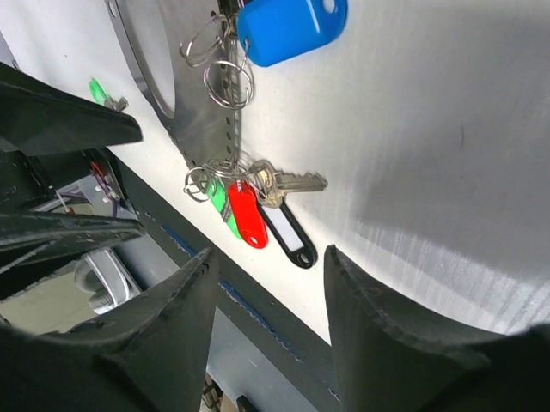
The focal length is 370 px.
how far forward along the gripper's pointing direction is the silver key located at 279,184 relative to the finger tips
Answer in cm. 4.1 centimetres forward.
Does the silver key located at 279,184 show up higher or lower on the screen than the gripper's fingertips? The silver key located at 279,184 is higher in the 2D image.
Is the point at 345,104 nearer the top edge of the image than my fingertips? Yes.
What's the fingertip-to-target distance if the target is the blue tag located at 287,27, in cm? I'd put it at 8.2 centimetres.
